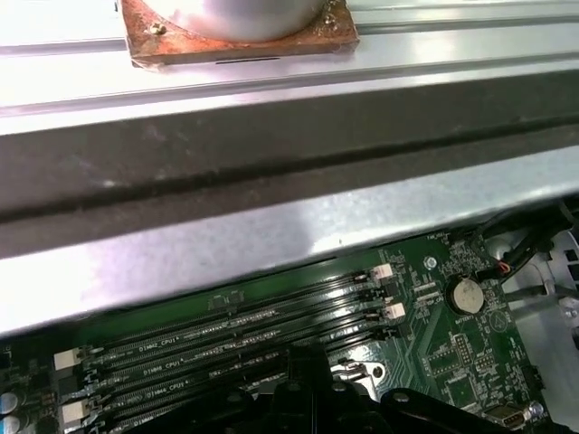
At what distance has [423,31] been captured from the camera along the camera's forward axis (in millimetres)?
291

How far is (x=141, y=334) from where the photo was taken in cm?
16.6

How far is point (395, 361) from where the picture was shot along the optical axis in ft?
0.63

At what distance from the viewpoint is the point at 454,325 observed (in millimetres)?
205

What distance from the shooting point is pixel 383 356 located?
19.1cm

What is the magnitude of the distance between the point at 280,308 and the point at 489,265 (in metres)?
0.14

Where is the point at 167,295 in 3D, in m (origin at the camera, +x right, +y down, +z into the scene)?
(-0.012, 0.007, 0.035)

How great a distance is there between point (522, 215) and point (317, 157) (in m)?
0.27

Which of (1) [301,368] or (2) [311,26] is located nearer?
(1) [301,368]

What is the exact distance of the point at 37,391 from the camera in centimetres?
15.3

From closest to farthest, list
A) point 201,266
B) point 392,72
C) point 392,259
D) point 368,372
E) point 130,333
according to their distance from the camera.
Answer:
point 201,266 → point 130,333 → point 368,372 → point 392,259 → point 392,72

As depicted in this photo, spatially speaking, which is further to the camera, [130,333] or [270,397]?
[130,333]

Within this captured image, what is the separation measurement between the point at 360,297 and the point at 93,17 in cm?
24.1

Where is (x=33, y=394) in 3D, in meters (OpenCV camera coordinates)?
(-0.109, 0.075, 0.152)

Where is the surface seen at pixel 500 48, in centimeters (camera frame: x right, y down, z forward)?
(18.4, -14.9, 30.6)

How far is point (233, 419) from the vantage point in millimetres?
96

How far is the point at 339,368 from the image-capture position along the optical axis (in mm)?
182

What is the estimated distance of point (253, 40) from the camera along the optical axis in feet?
0.78

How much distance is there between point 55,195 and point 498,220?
0.27m

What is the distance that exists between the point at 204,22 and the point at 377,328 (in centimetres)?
20.8

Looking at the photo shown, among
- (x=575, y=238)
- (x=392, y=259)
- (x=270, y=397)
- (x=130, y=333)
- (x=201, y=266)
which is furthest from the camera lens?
(x=575, y=238)

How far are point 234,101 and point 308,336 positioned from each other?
15.6cm

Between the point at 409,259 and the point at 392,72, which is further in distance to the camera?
the point at 392,72
